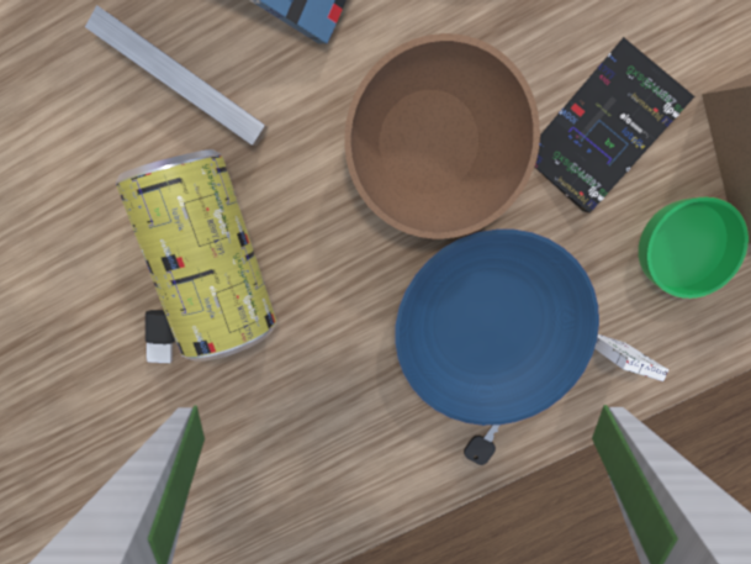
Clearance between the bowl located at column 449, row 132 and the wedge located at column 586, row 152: 0.023 metres
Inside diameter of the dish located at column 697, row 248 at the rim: 0.067 metres
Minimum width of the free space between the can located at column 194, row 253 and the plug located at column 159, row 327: 0.013 metres
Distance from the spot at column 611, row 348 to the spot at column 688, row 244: 0.099 metres
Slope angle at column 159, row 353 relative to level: 0 degrees
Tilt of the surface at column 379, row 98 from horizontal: 56 degrees
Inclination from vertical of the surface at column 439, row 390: 46 degrees
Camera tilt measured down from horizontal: 76 degrees
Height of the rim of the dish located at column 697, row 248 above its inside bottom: 0.015 metres
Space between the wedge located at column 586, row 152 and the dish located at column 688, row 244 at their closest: 0.040 metres
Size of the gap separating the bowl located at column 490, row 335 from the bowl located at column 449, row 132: 0.010 metres
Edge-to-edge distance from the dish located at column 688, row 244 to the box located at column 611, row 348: 0.046 metres
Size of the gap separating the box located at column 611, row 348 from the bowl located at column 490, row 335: 0.006 metres
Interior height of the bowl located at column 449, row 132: 0.047 metres
